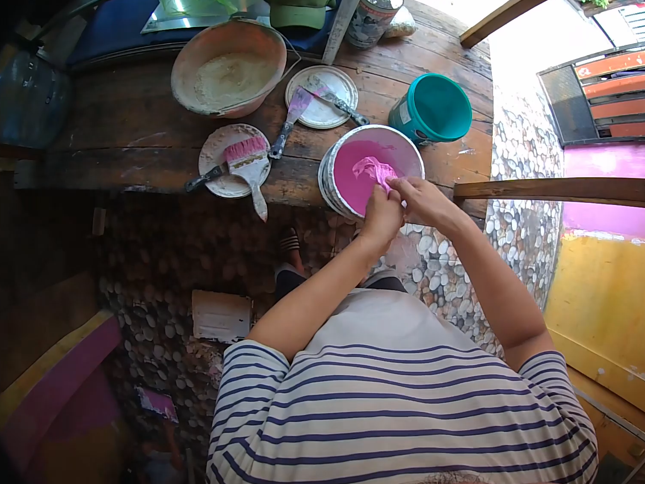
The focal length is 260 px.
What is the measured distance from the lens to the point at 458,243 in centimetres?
34.0

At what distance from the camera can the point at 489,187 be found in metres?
0.520

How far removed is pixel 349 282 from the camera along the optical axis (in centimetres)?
37.6

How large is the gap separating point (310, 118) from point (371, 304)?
0.458 metres

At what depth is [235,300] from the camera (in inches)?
52.55

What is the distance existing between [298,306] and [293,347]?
0.061 metres

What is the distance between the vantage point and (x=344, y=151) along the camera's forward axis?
1.870ft

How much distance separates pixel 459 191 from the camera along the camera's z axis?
2.128 ft

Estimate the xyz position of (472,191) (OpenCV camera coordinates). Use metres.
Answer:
(0.378, -0.133, 0.584)

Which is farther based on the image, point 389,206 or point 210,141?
point 210,141

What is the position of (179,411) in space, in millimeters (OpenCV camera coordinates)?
(-1171, 1294, 1512)

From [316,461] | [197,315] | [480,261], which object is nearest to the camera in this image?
[316,461]

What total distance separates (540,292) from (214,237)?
2.527 m

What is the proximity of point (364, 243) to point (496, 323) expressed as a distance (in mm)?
245

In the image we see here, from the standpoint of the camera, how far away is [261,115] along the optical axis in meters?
0.589

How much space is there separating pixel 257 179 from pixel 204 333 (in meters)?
1.133

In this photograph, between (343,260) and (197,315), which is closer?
(343,260)

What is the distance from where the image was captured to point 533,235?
1584mm

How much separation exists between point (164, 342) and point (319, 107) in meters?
1.601

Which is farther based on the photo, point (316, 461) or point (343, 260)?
point (343, 260)

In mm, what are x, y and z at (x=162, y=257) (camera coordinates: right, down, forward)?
(-902, 83, 1270)

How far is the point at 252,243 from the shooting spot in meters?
1.336

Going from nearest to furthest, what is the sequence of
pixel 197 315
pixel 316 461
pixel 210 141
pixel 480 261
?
pixel 316 461
pixel 480 261
pixel 210 141
pixel 197 315
